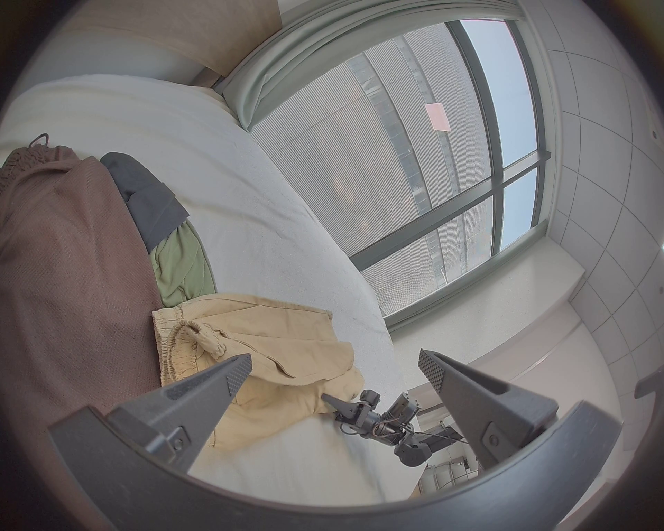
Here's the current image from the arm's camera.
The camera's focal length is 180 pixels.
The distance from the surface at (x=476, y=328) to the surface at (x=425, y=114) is 206 centimetres.
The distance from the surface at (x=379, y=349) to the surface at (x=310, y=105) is 141 centimetres.
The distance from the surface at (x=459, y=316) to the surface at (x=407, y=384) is 97 centimetres.
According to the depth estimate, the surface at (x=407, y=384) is 166 centimetres from the camera.
